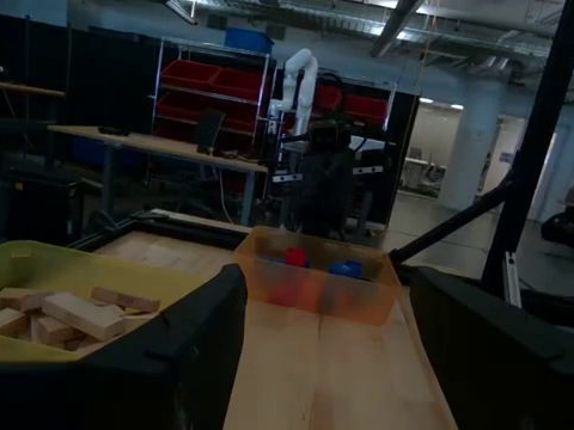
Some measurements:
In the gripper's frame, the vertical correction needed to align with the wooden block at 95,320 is 15.6 cm down.
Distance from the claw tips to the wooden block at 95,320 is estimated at 32.7 cm.
